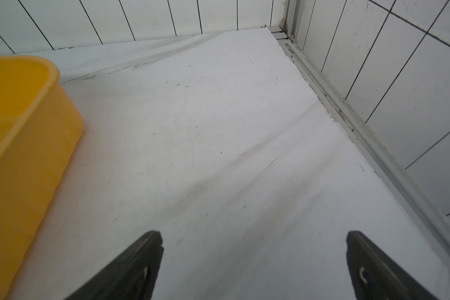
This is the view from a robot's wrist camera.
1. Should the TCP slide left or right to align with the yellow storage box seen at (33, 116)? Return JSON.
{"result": "left"}
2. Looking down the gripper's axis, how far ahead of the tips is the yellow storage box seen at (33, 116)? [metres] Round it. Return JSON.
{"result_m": 0.07}
